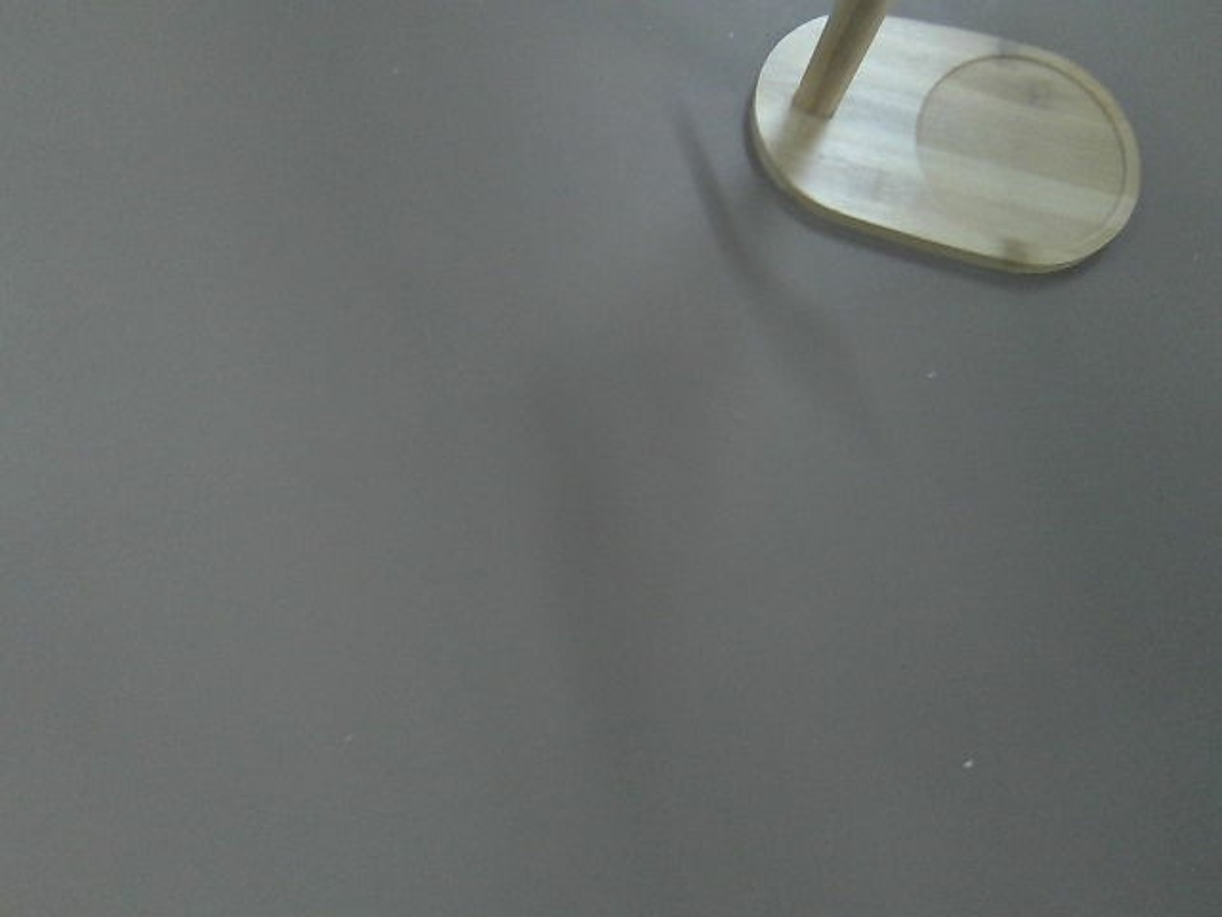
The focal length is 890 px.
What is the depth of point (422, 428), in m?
0.425
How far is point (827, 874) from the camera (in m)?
0.389
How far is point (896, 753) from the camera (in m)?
0.405
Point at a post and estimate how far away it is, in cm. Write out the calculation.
Position in the image: (850, 29)
Edge pixels: (819, 42), (860, 63)
Size in the image = sqrt((860 - 819)^2 + (63 - 42)^2) = 46 px
Physical size ≈ 2.3 cm
Distance from the camera = focal length * physical size / size in the image = 890 * 2.3 / 46 = 44.5 cm
